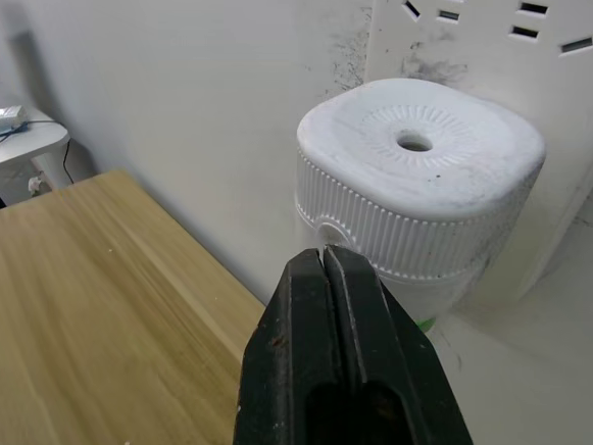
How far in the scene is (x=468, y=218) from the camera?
8.5 centimetres

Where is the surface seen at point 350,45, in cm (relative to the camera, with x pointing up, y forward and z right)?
(8.3, 18.4, 2.5)

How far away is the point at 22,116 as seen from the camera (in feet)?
2.679

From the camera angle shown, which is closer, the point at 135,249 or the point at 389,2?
the point at 389,2

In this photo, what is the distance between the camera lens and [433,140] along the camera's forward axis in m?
0.103

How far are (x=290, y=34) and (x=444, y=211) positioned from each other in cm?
16.5

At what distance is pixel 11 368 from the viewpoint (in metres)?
0.313

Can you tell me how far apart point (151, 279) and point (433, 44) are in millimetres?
346

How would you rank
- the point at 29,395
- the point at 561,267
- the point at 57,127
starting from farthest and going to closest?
the point at 57,127 → the point at 29,395 → the point at 561,267

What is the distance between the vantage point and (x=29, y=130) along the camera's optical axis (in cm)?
80.2

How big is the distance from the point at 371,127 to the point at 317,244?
3.5 cm

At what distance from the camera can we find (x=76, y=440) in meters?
0.273

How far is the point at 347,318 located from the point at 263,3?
20.5 centimetres

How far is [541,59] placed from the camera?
106 mm

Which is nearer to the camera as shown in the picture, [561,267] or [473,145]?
[473,145]

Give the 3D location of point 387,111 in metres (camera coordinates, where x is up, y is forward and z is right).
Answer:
(0.031, 0.111, 0.025)

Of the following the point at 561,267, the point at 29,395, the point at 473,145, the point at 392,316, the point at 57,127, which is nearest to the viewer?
the point at 392,316

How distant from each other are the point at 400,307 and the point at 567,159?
75 mm

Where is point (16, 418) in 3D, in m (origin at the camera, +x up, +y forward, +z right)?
(-0.144, 0.283, -0.205)

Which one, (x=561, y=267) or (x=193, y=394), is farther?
(x=193, y=394)

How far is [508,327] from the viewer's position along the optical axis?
0.178 meters

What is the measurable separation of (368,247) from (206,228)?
364mm

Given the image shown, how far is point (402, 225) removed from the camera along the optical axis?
86mm
